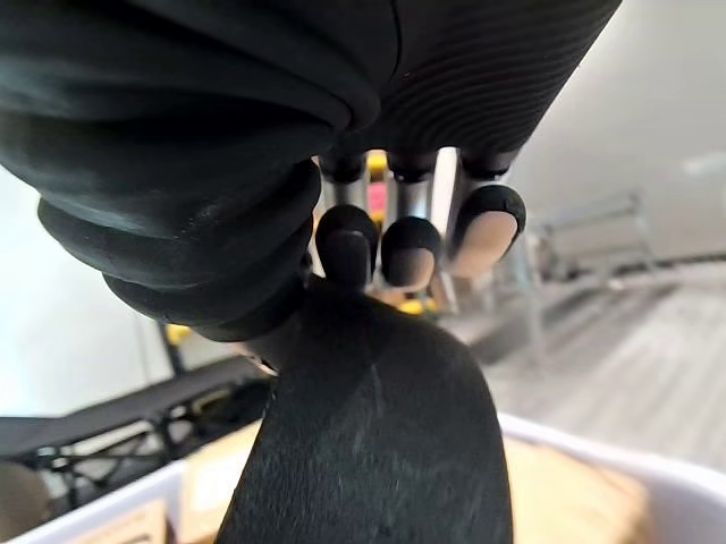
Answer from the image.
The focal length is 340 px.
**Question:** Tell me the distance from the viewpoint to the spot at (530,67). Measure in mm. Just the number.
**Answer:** 68

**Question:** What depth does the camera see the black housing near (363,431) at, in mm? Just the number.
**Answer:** 74

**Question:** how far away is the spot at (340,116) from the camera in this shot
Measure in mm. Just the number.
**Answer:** 62

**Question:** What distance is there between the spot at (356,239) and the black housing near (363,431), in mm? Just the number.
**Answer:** 57

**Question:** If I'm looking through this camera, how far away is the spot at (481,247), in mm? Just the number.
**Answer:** 119

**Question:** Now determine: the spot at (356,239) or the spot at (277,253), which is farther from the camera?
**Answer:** spot at (356,239)

